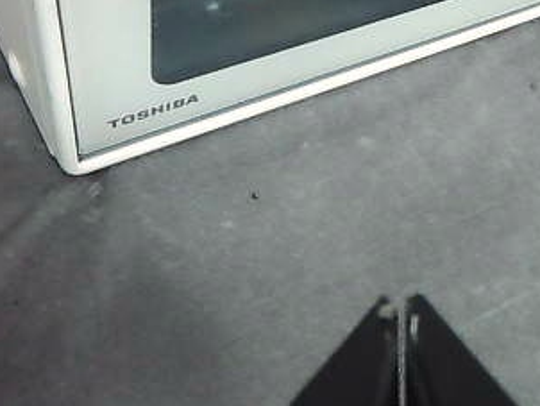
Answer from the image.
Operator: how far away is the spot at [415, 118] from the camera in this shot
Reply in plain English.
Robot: The depth of the spot at [415, 118] is 45.8 cm.
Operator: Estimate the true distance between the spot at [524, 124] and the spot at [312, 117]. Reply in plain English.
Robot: The distance of the spot at [524, 124] from the spot at [312, 117] is about 12.8 cm.
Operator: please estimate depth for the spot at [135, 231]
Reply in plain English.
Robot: By my estimate, the spot at [135, 231] is 40.5 cm from the camera.
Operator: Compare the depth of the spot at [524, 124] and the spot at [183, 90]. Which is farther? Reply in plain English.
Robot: Between the spot at [183, 90] and the spot at [524, 124], the one that lies farther from the camera is the spot at [524, 124].
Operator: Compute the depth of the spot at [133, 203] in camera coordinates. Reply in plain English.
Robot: The depth of the spot at [133, 203] is 41.3 cm.
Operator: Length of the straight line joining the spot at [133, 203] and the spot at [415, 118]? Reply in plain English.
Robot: The distance separating the spot at [133, 203] and the spot at [415, 118] is roughly 16.2 cm.
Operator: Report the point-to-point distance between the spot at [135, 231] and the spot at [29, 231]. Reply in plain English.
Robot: Going straight from the spot at [135, 231] to the spot at [29, 231] covers 4.6 cm.
